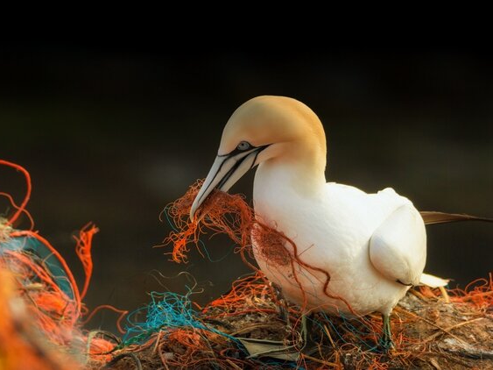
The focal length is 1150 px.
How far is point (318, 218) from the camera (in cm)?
173.8
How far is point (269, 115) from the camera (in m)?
1.66
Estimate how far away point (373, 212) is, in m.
1.84
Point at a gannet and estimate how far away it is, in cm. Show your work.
Location: (320, 213)
Edges: (232, 115), (397, 302)
Span in the image = √((397 − 232)² + (302 − 115)²) = 249 px
Physical span ≈ 38.0 cm
Distance = focal length × physical span ÷ span in the image = 1150 × 38.0 ÷ 249 = 175.5 cm
